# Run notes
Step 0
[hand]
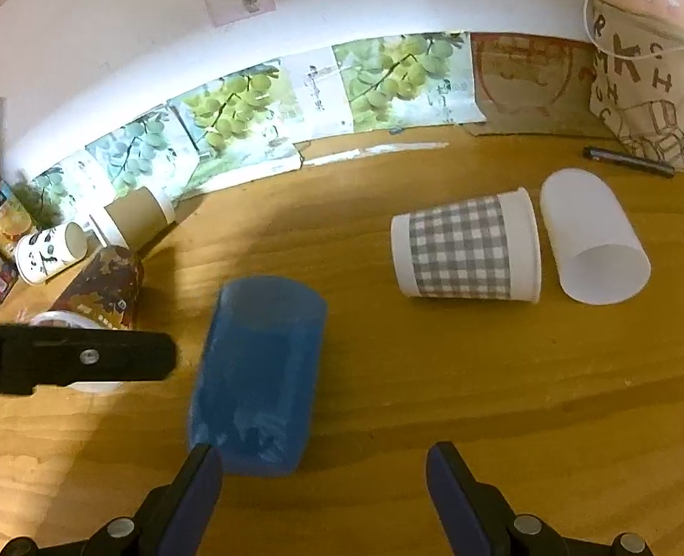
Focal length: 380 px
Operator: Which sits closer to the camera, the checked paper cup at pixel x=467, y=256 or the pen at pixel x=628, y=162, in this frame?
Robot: the checked paper cup
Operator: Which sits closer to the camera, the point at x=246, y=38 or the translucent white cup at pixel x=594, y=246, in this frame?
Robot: the translucent white cup at pixel x=594, y=246
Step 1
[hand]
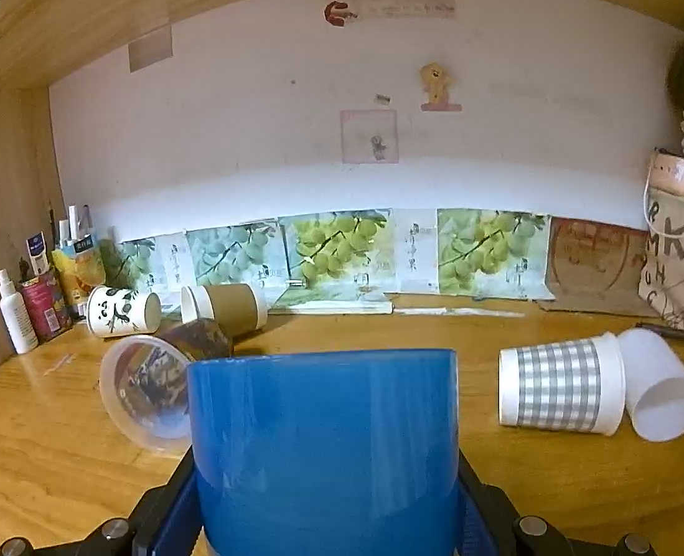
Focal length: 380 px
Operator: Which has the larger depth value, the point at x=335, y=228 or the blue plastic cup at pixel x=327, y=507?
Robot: the point at x=335, y=228
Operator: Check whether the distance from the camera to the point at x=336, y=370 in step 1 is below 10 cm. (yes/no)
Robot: yes
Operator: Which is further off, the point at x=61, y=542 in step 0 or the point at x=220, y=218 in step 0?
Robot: the point at x=220, y=218 in step 0
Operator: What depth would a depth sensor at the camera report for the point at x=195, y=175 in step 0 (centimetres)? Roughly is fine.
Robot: 46 cm
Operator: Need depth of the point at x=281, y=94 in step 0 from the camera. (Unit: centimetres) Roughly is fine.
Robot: 43 cm
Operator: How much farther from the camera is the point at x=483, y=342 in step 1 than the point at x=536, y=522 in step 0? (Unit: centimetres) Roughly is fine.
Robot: 29 cm
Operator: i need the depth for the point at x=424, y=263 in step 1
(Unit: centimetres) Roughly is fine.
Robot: 51 cm
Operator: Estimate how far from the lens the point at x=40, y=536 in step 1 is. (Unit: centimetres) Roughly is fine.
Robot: 15 cm
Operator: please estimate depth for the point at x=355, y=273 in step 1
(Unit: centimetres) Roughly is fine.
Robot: 53 cm
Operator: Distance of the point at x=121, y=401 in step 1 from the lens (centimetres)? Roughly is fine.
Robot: 24 cm
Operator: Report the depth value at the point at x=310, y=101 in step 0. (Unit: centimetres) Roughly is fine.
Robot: 44 cm
